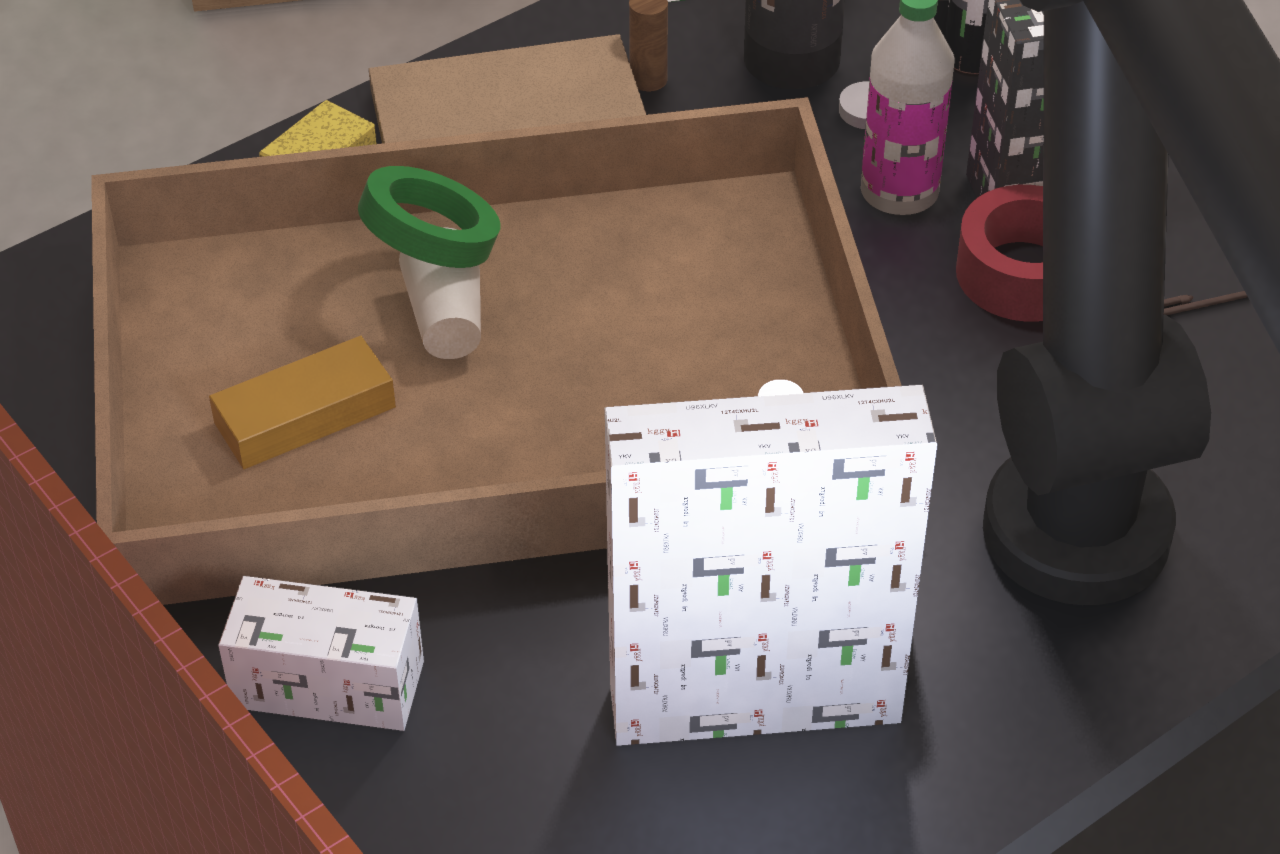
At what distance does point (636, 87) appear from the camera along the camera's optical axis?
7.041ft

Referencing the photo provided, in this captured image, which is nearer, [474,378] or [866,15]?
[474,378]

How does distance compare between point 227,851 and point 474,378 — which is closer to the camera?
point 227,851

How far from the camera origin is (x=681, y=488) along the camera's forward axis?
150.4cm

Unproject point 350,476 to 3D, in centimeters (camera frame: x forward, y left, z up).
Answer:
(186.7, 22.2, -3.8)

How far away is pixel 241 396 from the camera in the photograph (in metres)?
1.880

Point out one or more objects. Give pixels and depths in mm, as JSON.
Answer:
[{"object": "cup", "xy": [444, 305], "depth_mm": 1912}]

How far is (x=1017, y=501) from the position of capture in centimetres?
180.6

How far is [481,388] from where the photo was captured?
193.0cm

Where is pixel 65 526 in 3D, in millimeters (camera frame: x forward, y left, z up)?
(1628, 385, -67)

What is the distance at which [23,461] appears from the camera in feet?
5.472

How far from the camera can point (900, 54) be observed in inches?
77.16

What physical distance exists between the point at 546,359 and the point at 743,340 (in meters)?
0.160

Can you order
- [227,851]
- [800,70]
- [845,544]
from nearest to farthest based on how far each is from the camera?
[845,544] → [227,851] → [800,70]

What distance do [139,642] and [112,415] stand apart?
11.35 inches

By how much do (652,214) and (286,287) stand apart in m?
0.315

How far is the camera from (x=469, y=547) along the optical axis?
1796mm

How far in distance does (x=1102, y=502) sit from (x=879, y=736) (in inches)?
9.17
